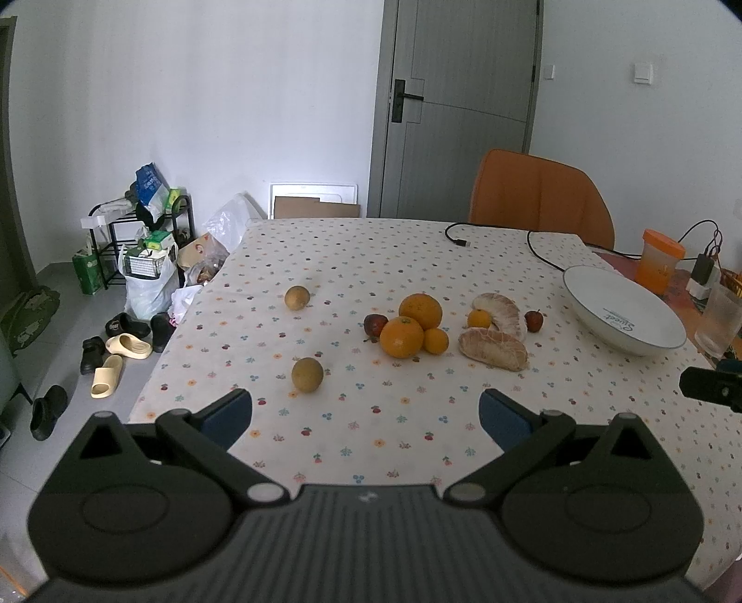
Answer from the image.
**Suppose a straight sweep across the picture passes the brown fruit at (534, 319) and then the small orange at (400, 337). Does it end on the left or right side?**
Left

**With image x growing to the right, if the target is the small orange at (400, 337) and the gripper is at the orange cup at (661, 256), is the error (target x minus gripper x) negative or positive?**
Negative

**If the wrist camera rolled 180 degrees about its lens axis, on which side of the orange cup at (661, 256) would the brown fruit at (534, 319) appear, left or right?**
Right

